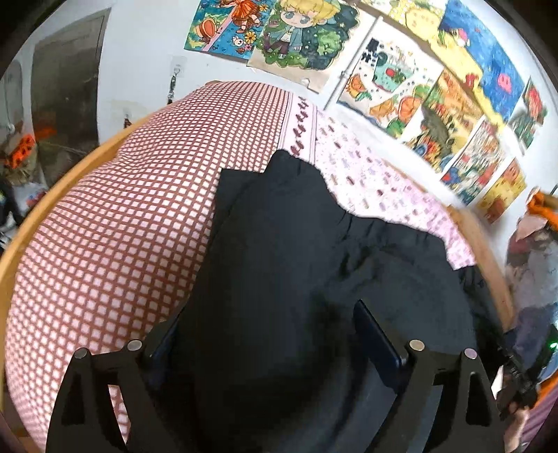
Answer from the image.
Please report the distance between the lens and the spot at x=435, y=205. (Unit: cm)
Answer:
around 57.4 cm
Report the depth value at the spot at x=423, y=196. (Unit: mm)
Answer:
around 545 mm
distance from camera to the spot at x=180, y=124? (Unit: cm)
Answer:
around 23.7 cm
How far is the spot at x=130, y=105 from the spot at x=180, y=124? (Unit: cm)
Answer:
around 71.8 cm
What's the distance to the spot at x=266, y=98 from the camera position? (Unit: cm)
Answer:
around 33.6 cm
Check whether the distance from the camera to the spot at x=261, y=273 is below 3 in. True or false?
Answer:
false
